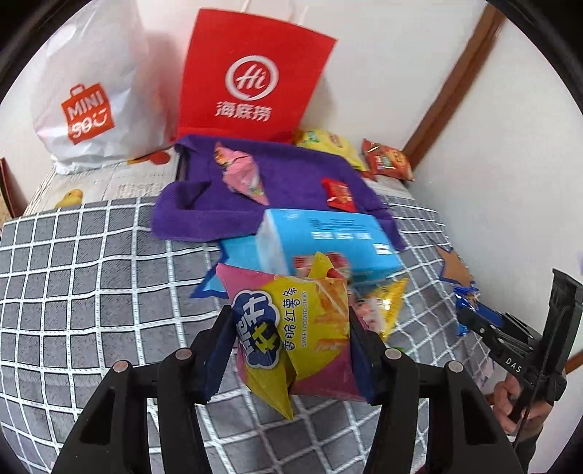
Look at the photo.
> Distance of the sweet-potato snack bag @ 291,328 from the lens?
Around 9.2 cm.
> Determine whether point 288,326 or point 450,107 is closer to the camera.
Point 288,326.
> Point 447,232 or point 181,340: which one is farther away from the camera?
Point 447,232.
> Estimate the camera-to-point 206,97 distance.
Around 28.6 cm.
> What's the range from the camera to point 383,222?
Around 33.3 cm.
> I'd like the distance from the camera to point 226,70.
Around 25.5 cm.
